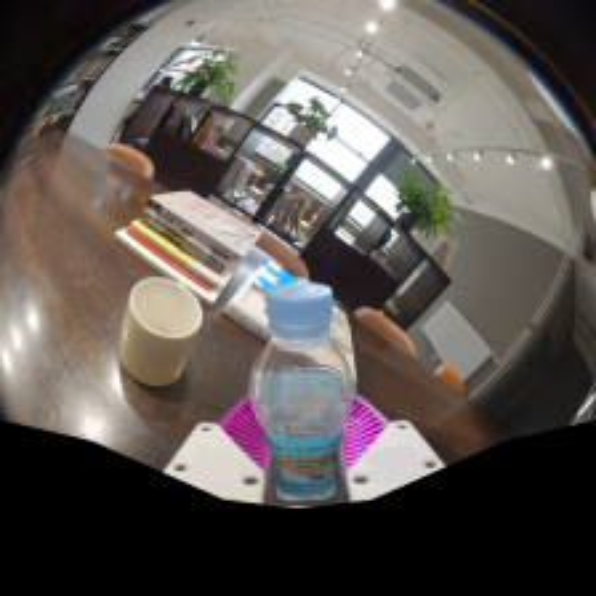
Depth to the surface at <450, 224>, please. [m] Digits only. 4.34
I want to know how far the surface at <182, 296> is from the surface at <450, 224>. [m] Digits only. 5.74
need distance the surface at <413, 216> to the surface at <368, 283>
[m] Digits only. 0.63
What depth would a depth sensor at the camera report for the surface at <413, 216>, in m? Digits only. 1.52
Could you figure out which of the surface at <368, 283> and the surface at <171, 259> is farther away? surface at <368, 283>
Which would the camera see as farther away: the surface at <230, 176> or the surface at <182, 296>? surface at <230, 176>
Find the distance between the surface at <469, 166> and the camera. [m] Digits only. 3.59
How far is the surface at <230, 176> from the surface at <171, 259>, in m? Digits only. 1.27
